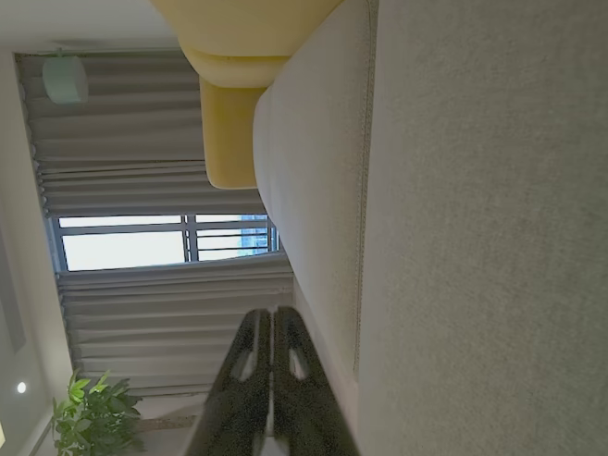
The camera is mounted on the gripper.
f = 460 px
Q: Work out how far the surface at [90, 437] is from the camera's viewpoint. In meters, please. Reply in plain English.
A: Relative to the camera, the surface at [90, 437] sits at a depth of 3.01 meters.
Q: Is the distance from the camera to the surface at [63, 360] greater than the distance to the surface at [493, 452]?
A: Yes
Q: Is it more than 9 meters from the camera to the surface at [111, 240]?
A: No
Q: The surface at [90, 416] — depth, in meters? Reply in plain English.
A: Looking through the camera, the surface at [90, 416] is about 3.03 meters away.
